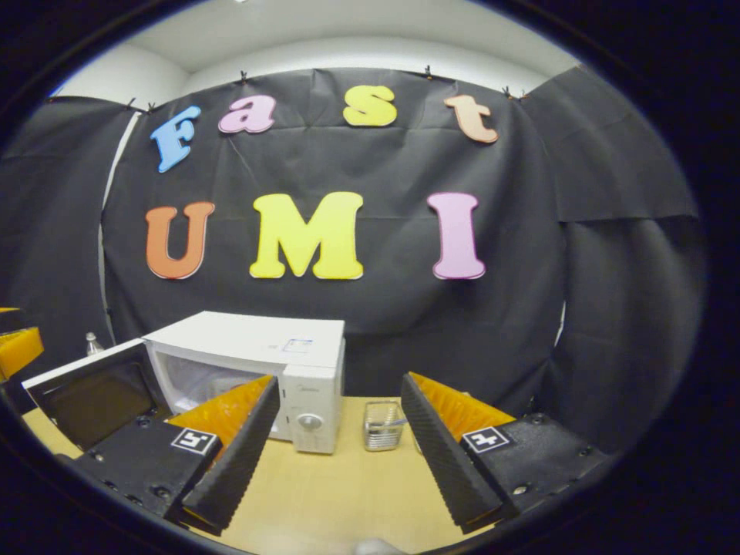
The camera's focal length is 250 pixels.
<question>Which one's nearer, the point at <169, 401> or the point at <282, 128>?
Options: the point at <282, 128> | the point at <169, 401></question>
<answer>the point at <169, 401></answer>
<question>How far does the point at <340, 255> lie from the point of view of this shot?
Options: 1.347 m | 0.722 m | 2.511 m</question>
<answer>0.722 m</answer>
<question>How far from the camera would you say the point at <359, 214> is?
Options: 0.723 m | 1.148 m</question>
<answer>0.723 m</answer>
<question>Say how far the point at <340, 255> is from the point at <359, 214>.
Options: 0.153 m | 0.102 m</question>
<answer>0.153 m</answer>
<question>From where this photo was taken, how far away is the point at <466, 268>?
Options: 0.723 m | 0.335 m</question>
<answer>0.723 m</answer>
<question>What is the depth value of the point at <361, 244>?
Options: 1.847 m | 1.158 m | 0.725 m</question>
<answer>0.725 m</answer>
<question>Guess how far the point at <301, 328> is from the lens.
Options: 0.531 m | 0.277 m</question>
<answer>0.531 m</answer>
